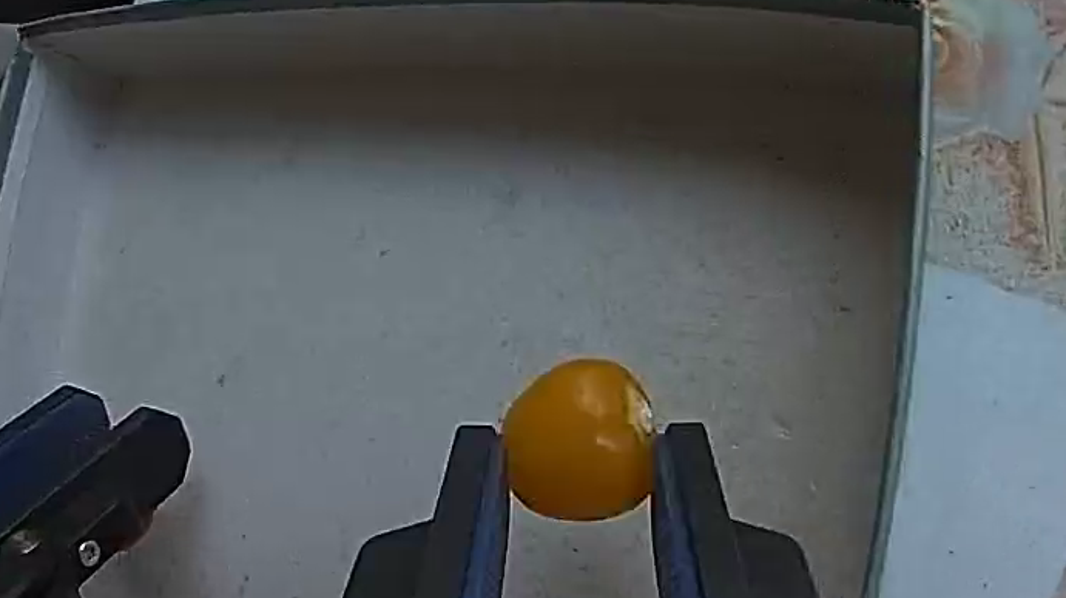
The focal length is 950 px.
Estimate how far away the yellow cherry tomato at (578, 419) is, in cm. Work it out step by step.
Real size ≈ 2.1 cm
Edge pixels: (578, 359), (578, 520)
Size in the image = 520 - 359 = 161 px
Distance = focal length × real size / size in the image = 950 × 2.1 / 161 = 12.4 cm
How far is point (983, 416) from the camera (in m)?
0.142
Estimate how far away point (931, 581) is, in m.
0.139
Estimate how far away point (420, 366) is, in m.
0.179
